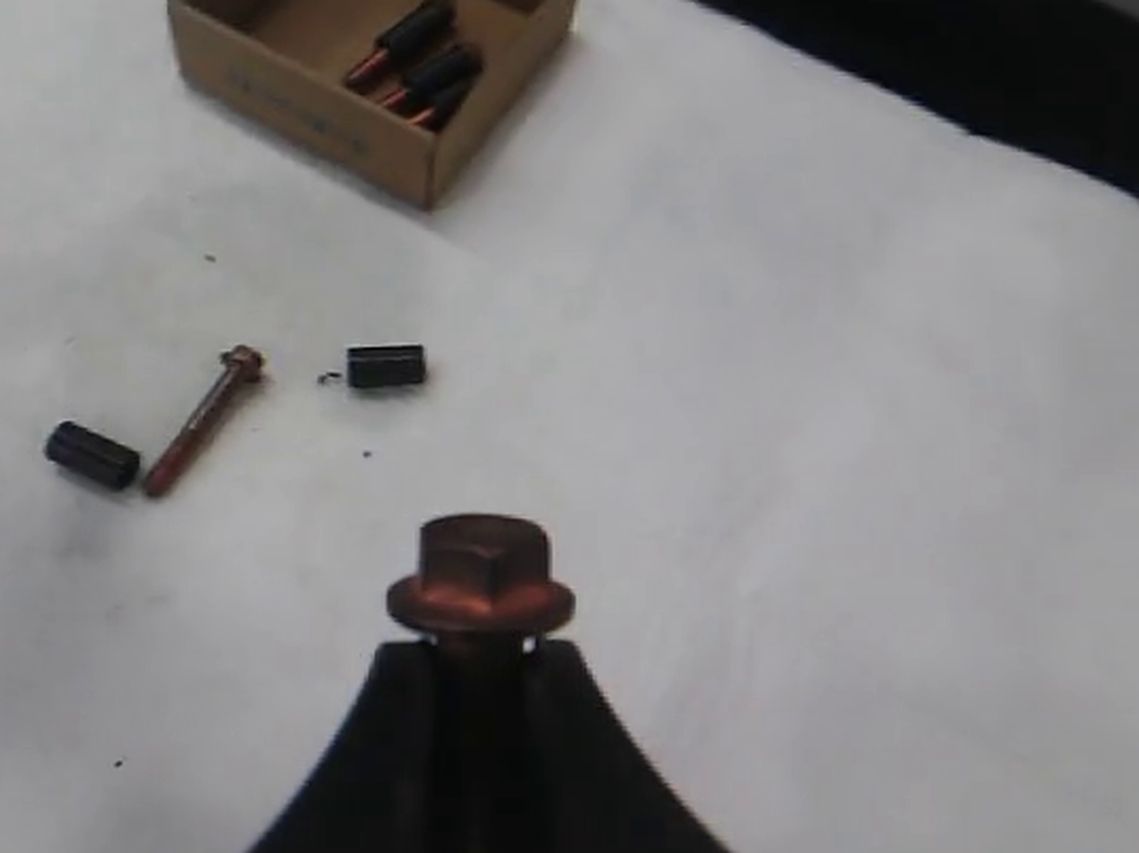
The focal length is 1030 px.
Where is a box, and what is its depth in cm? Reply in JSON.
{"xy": [293, 115], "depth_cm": 51.4}
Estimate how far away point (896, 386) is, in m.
0.505
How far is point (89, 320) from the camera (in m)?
0.484
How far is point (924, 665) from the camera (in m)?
0.442
